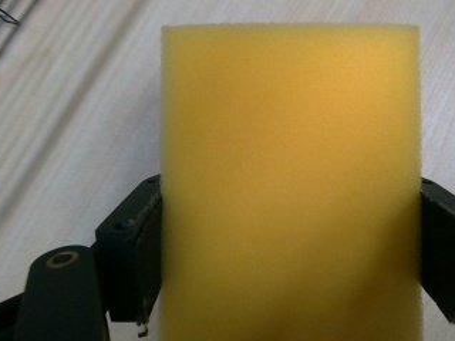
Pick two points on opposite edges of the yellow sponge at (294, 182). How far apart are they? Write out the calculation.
Physical size ≈ 6.6 cm
Endpoints: (162, 182), (418, 182)
Size in the image = 418 - 162 = 256 px
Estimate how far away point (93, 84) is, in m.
0.124
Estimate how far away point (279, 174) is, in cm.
7.2
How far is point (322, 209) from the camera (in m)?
0.073
